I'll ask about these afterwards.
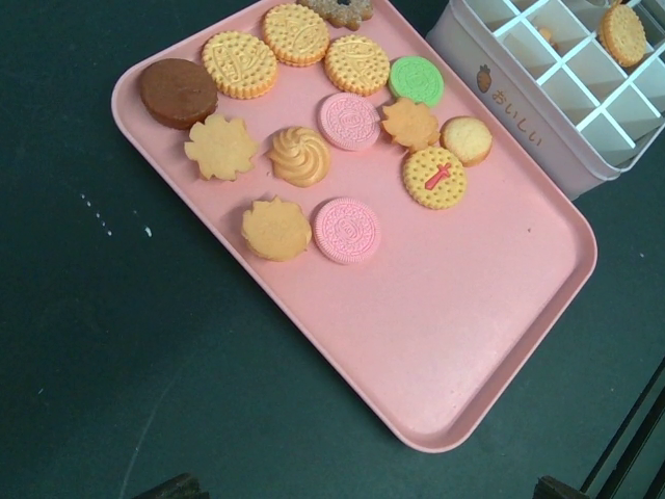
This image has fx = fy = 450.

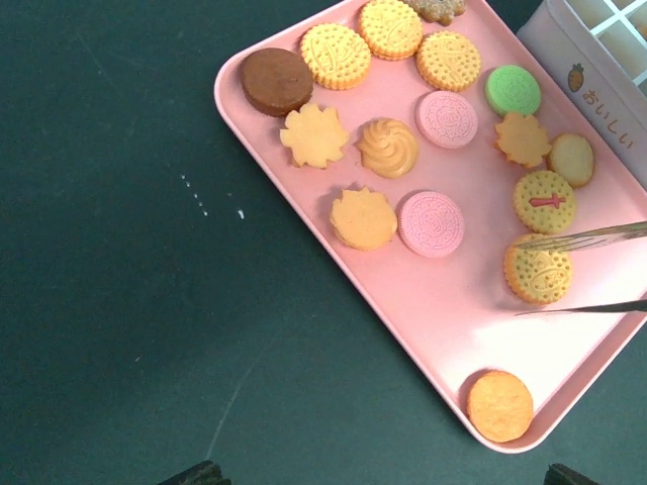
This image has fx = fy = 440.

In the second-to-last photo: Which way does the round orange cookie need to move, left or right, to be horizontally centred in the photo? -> Left
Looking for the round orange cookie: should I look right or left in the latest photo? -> Right
